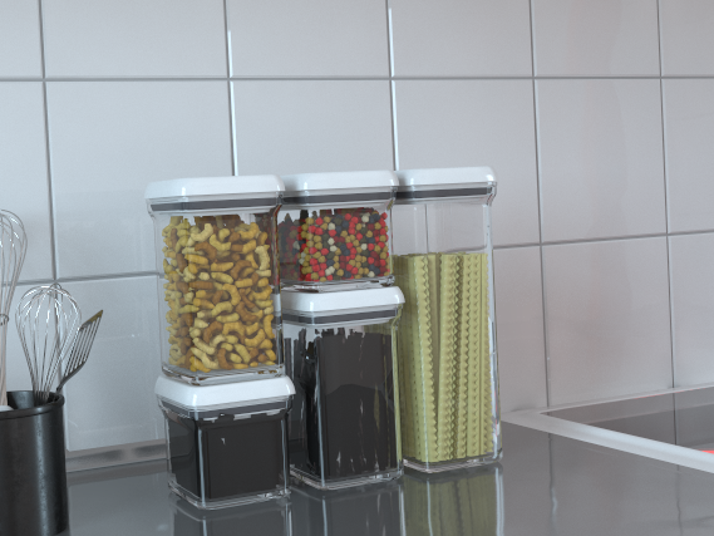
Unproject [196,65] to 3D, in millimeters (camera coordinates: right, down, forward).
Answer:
(-156, -197, 1071)

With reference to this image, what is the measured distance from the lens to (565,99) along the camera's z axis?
4.26 ft

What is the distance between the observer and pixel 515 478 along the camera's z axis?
0.95 meters

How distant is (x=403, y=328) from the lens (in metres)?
0.98

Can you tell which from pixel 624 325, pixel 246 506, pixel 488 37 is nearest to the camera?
pixel 246 506

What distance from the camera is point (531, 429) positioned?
114cm

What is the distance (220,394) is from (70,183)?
281mm

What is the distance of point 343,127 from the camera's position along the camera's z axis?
1.15m

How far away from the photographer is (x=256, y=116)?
1.11 metres

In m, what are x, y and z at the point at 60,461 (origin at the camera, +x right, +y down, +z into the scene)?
(-0.22, 0.15, 0.82)

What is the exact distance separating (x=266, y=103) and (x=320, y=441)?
37 cm

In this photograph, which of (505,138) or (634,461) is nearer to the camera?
(634,461)

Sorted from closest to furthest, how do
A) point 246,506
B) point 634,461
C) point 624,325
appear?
point 246,506
point 634,461
point 624,325

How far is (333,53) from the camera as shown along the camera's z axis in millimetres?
1147

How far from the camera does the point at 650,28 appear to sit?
53.6 inches

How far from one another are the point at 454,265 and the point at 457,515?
226 mm

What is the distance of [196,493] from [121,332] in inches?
9.0

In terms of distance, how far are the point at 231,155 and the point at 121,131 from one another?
118 millimetres

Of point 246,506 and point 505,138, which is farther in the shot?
point 505,138

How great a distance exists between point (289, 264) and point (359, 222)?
0.23 feet

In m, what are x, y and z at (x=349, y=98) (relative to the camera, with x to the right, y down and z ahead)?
(-0.01, -0.18, 1.16)

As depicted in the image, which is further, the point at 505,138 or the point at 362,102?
the point at 505,138

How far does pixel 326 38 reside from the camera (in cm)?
114
